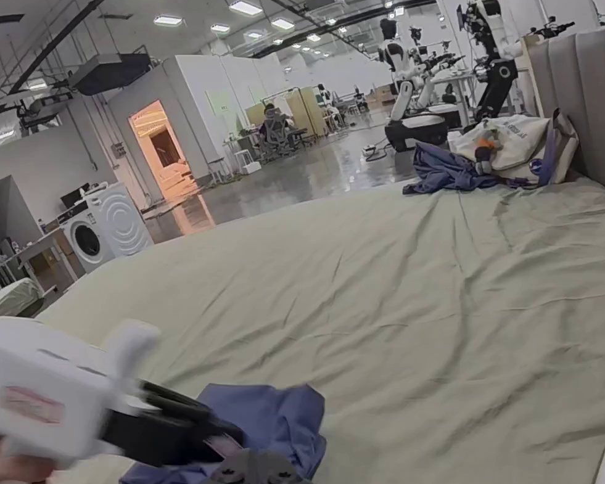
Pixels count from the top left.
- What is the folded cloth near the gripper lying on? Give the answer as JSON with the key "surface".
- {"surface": "a wrinkled pale green sheet"}
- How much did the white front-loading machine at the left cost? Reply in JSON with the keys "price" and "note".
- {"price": null, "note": "The photo can't show what the machine cost."}
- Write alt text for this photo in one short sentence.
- A gripper reaches over folded blue cloth on a green sheet, with a large workspace and robots in the background.
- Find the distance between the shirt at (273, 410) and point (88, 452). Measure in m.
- about 0.181m
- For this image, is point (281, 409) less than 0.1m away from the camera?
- nope
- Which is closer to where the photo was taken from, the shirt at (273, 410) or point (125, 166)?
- the shirt at (273, 410)
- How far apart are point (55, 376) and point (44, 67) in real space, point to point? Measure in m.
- about 8.379m
